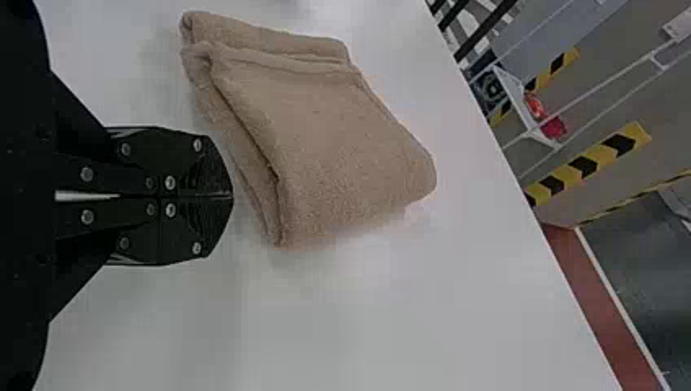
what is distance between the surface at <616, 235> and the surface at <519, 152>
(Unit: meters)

1.8

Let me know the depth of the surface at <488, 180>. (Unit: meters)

0.5

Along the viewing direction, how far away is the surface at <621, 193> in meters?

2.2

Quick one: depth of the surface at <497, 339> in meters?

0.3

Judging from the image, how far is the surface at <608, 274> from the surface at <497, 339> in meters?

3.0

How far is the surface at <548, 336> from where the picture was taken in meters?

0.4

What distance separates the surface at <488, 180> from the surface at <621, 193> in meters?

2.3

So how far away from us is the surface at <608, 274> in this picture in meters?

2.6

